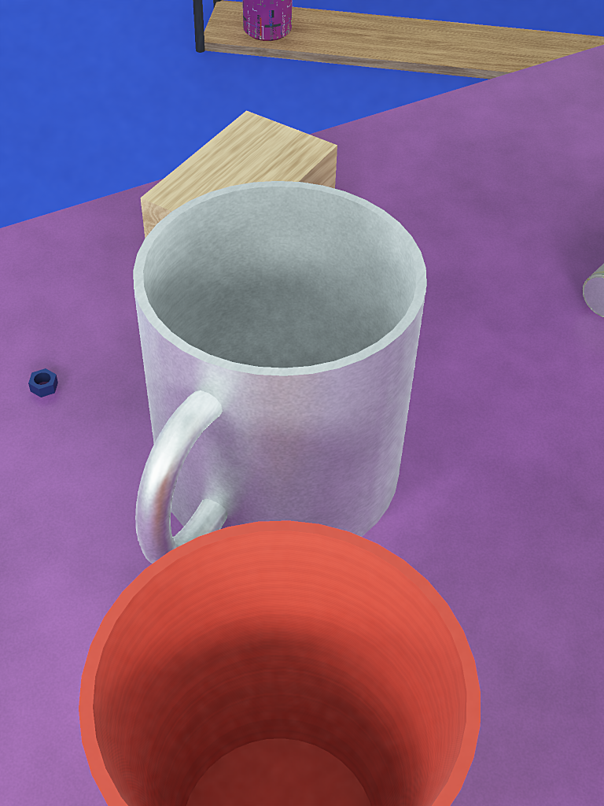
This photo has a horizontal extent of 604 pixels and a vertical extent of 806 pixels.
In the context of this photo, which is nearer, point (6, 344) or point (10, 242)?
point (6, 344)

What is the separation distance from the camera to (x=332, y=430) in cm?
31.2

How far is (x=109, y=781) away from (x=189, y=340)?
0.192 meters

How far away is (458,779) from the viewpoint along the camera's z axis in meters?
0.216

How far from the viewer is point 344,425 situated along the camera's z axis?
313 millimetres

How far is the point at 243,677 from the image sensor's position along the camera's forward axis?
0.291 metres

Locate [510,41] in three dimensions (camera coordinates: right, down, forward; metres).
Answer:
(0.381, -0.659, 1.920)

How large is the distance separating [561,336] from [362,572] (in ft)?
0.697

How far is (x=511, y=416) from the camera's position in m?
0.406

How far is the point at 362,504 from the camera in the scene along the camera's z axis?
352 millimetres

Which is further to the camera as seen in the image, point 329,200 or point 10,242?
point 10,242

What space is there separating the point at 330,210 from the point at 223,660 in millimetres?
153

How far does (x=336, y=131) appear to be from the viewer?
0.532m

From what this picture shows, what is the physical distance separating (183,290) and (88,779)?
0.159 metres

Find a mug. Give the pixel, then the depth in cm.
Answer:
(274,311), 38.9 cm

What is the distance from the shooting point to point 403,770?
10.77 inches

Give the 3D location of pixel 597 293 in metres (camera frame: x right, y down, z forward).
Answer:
(0.123, -0.046, 0.439)

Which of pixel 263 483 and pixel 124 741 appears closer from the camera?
pixel 124 741
